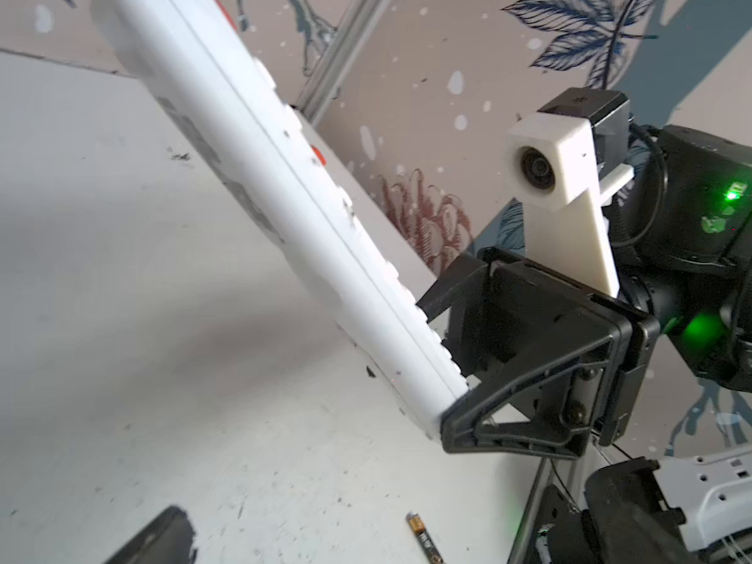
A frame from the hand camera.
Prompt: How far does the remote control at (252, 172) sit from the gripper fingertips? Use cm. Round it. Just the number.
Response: 8

